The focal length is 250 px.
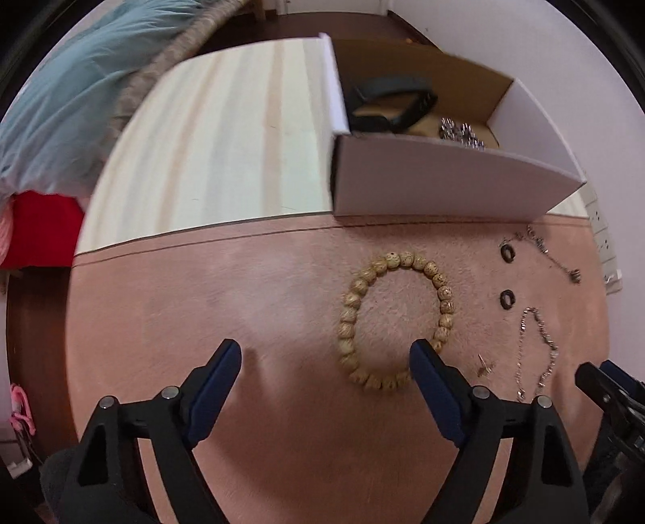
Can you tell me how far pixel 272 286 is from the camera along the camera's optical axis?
139 millimetres

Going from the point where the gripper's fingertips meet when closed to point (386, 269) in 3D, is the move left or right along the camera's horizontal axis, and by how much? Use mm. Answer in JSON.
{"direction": "right", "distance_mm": 36}

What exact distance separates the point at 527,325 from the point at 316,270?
0.520 feet

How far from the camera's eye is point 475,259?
0.145 metres

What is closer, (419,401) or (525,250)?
(419,401)

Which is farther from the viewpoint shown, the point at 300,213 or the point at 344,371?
the point at 300,213

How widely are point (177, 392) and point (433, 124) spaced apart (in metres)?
0.252

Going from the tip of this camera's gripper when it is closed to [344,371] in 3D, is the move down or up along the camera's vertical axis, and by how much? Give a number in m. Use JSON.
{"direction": "down", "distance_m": 0.019}

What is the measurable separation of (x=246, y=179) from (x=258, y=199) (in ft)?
0.067

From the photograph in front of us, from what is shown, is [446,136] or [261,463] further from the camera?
[446,136]

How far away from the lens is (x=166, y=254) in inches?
5.62

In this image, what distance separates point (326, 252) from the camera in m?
0.144

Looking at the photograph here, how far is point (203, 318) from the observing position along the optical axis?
13.3 centimetres

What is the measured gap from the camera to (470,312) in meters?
0.135

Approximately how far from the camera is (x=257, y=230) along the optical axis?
0.484ft

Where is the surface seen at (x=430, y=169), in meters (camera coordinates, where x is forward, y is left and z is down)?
(0.101, -0.050, -0.049)

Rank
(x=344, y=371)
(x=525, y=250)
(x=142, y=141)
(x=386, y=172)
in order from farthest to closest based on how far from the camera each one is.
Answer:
(x=142, y=141) → (x=525, y=250) → (x=344, y=371) → (x=386, y=172)

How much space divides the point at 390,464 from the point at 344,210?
0.156m

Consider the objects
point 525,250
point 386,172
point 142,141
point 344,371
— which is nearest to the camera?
point 386,172

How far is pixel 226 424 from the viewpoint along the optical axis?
4.58 inches

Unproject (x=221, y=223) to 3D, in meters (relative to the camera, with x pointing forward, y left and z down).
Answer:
(0.149, 0.067, -0.033)

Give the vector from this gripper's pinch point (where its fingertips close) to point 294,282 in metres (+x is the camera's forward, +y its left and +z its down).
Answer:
(0.009, 0.017, -0.030)

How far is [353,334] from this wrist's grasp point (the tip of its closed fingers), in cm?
1.6

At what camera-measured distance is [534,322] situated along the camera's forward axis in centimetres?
13.3

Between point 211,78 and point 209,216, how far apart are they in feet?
0.674

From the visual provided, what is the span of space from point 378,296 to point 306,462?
0.107 m

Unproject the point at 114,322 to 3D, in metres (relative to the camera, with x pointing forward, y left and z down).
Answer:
(0.129, 0.152, 0.036)
